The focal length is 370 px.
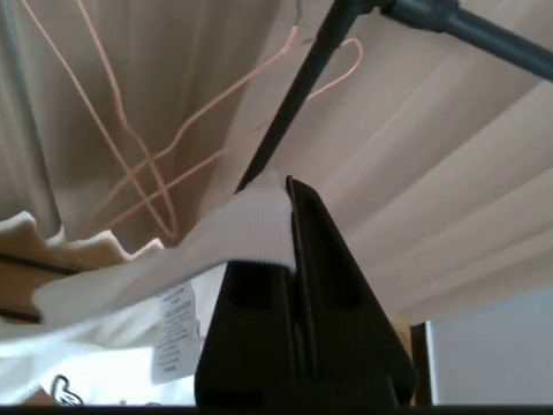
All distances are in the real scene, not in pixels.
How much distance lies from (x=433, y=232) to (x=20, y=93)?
0.98 meters

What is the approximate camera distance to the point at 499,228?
3.034 ft

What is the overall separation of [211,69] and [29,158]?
0.52 metres

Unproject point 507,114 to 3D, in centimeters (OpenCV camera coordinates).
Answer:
(36.1, -14.5, 60.6)

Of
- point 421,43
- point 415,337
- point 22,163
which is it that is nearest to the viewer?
point 421,43

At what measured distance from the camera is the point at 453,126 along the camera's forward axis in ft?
2.17

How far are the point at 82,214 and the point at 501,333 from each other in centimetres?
136.8

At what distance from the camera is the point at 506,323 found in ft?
3.98

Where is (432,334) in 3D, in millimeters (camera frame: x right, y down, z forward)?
(607, 497, 1494)

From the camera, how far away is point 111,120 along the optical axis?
81.7cm

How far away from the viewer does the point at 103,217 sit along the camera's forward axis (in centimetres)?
119.5

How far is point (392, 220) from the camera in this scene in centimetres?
94.0

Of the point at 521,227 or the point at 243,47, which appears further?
the point at 521,227

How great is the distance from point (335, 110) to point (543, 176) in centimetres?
42.2

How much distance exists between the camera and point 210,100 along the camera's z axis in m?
0.71

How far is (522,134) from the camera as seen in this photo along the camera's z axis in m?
0.65

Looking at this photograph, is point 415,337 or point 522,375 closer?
point 522,375

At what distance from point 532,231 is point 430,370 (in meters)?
0.77

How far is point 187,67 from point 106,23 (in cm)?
14.5

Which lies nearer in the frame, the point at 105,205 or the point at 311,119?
the point at 311,119

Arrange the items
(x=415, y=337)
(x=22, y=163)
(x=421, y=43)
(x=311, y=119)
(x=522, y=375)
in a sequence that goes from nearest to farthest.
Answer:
(x=421, y=43) < (x=311, y=119) < (x=22, y=163) < (x=522, y=375) < (x=415, y=337)

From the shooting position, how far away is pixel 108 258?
127.2cm

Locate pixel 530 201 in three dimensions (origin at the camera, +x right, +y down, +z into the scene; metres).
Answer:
(0.535, -0.013, 0.819)
